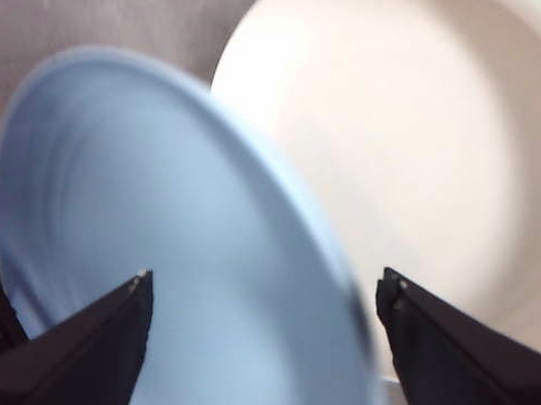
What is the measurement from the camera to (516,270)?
0.214 meters

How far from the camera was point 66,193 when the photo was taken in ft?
0.732

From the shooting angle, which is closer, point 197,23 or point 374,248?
point 374,248

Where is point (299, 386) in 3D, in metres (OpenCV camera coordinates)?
(0.010, 0.065, 0.180)

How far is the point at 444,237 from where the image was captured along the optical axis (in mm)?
239

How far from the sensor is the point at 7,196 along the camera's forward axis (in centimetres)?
22.9

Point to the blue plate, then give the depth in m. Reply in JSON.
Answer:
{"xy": [161, 252], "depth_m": 0.207}

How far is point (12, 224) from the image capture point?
0.235 meters

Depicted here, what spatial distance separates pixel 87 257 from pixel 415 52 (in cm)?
17.6

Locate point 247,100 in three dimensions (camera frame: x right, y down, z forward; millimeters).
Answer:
(-13, -56, 275)

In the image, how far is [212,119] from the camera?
0.519ft

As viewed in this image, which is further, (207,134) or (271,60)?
(271,60)

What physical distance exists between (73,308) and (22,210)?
0.169 ft

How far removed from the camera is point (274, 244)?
16.9cm

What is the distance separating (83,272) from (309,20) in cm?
16.0

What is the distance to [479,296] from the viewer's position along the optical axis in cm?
22.9

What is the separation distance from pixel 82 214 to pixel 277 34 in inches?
5.06

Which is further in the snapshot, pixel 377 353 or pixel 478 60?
pixel 478 60
